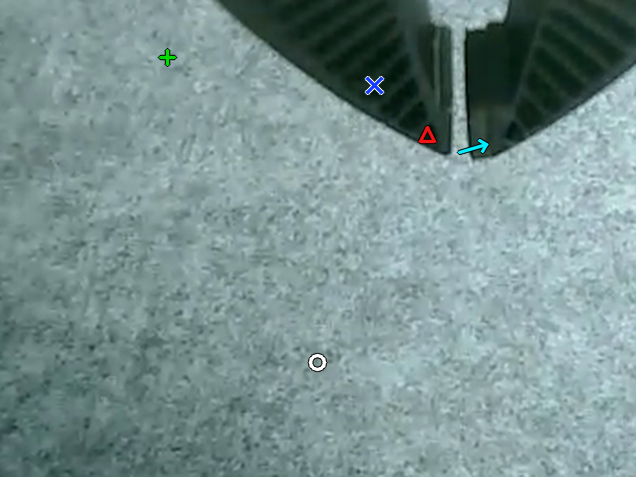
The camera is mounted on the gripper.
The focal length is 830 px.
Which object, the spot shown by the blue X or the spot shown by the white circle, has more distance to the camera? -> The spot shown by the white circle.
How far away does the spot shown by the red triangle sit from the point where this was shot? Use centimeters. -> 13.0 cm.
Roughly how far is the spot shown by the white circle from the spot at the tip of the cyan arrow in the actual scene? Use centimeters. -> 10.7 cm.
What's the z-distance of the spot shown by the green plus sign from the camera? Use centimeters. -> 24.7 cm.
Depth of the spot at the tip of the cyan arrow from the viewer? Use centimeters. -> 12.9 cm.
